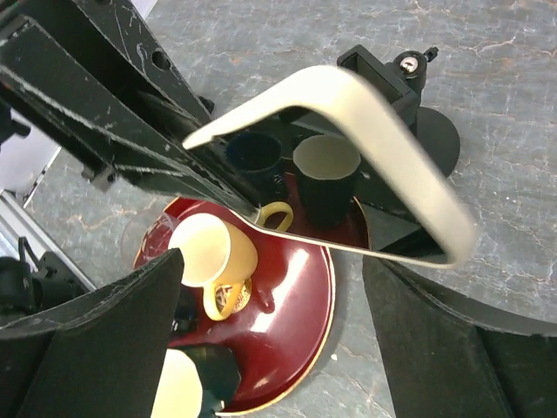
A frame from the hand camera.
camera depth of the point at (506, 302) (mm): 354
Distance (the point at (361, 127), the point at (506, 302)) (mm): 378
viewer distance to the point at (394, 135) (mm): 75
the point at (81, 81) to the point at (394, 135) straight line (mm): 130
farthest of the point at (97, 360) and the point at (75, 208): point at (75, 208)
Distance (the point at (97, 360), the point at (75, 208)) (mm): 626
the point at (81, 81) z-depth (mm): 140
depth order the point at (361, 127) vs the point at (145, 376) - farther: point at (145, 376)
